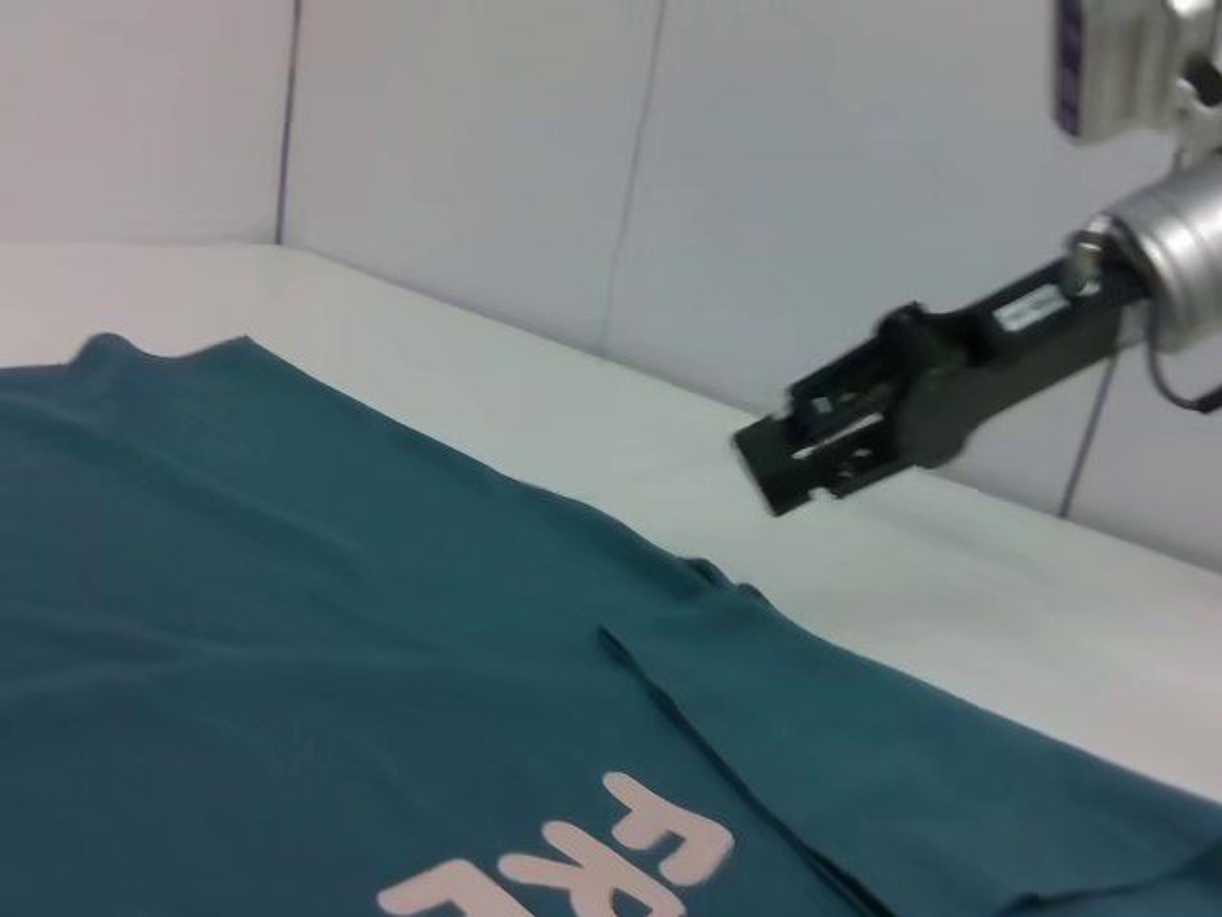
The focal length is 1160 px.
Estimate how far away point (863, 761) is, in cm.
40.2
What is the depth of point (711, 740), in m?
0.396
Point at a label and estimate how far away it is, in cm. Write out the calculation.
Pixel: (1041, 304)
Edge pixels: (1001, 325), (1060, 293)
Size in pixels = √((1060 − 1001)² + (325 − 293)²) = 67 px
Physical size ≈ 2.6 cm
Distance from the camera = focal length × physical size / size in pixels = 1160 × 2.6 / 67 = 45.0 cm
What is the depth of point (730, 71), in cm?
85.9
